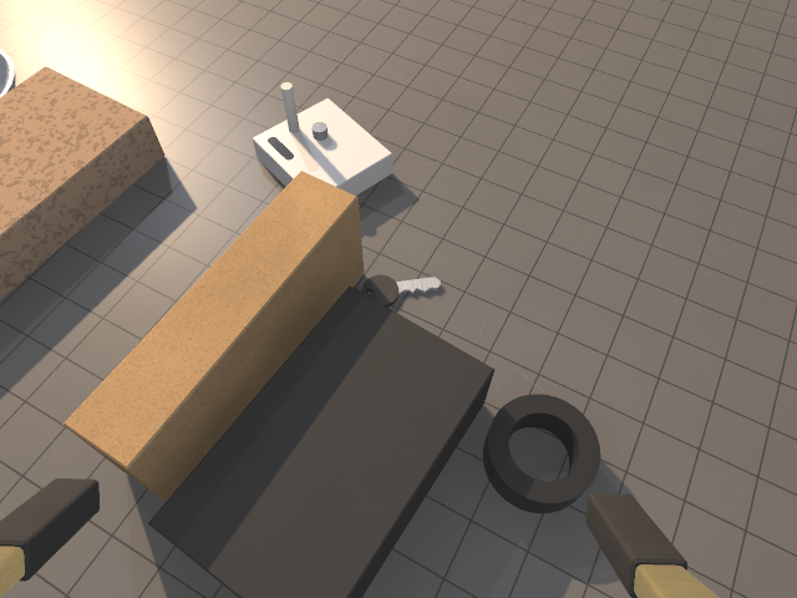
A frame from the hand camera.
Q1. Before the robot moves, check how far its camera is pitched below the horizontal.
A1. Around 58°

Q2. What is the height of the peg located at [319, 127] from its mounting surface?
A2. Around 0.7 centimetres

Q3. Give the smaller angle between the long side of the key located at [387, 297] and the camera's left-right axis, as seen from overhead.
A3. Around 0°

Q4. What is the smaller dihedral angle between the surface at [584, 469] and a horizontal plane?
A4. Around 1°

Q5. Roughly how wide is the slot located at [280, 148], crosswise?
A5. Around 0.6 centimetres

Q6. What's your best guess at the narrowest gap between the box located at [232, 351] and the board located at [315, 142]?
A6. Around 2.3 centimetres

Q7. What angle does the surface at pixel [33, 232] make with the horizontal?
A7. Around 90°

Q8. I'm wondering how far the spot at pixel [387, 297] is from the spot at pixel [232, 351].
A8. Around 10.8 centimetres

